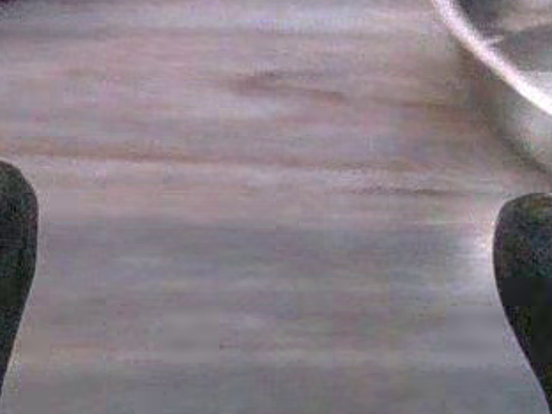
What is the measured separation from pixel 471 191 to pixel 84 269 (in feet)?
0.30

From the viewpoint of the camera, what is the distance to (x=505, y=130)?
7.20 inches

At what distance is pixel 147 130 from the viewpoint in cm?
18.0

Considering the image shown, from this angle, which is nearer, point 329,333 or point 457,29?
point 329,333

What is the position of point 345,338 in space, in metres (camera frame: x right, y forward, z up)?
(0.013, 0.138, -0.025)

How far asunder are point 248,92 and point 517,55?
0.263 feet

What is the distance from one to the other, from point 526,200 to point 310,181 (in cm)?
7.9

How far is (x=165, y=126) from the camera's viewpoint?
0.598ft

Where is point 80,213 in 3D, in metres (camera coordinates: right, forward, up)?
(-0.043, 0.155, -0.001)

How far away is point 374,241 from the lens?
0.519 feet

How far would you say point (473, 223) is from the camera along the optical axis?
166 millimetres

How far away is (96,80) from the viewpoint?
7.69 inches

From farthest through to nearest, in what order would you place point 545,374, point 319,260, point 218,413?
1. point 319,260
2. point 218,413
3. point 545,374

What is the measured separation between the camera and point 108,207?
15.7 cm

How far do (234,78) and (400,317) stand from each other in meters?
0.09

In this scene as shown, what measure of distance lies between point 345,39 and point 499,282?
0.457 ft

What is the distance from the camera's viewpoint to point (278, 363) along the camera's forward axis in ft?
0.43

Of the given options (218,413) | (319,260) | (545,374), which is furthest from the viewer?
(319,260)

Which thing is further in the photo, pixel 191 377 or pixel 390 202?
pixel 390 202

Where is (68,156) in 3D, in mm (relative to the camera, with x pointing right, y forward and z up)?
(-51, 169, 12)

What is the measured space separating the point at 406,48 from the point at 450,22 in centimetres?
5.0

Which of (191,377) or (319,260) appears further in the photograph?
(319,260)

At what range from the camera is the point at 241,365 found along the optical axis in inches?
5.14
